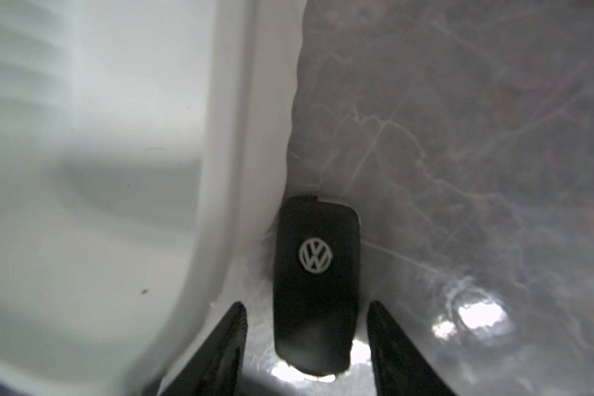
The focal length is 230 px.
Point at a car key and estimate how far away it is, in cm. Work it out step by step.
Location: (316, 256)
Endpoints: (273, 284), (358, 288)
Apparent span = √((358 − 273)² + (288 − 284)²) = 85 px
Physical span ≈ 3.2 cm
Depth = focal length × physical span / apparent span = 230 × 3.2 / 85 = 8.7 cm
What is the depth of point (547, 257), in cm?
8.2
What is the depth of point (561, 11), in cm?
7.8
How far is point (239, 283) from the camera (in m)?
0.114
